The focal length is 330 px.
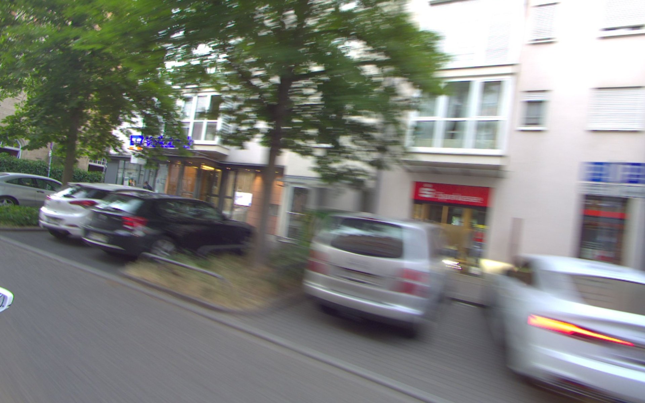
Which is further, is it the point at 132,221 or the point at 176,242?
the point at 176,242

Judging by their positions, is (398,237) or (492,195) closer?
(398,237)

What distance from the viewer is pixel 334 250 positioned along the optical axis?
4670 millimetres

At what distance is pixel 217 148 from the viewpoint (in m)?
15.7

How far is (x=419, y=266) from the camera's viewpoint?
13.7 ft

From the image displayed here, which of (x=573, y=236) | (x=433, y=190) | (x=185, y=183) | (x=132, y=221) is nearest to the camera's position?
(x=132, y=221)

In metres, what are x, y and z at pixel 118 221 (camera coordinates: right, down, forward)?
(-3.93, 0.21, 6.34)

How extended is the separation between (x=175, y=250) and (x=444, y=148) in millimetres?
8670

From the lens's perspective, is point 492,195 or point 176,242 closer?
point 176,242

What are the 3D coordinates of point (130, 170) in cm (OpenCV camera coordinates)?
(-1187, -238, 2038)

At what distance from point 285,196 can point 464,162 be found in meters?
6.90

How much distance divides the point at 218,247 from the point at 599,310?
23.6 feet

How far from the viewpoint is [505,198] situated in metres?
10.8

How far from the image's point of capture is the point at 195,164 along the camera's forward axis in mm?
16313

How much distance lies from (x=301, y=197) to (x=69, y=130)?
8.42 metres

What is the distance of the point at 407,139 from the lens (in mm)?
6253

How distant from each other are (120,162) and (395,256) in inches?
822

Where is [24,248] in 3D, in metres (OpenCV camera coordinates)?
(-6.22, 0.76, 6.89)

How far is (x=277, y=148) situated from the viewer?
22.6 feet

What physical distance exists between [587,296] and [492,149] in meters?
7.95

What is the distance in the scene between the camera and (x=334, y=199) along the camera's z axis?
554 inches

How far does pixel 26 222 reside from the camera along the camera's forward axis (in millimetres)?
9035

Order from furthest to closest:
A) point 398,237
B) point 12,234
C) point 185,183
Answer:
point 185,183
point 12,234
point 398,237
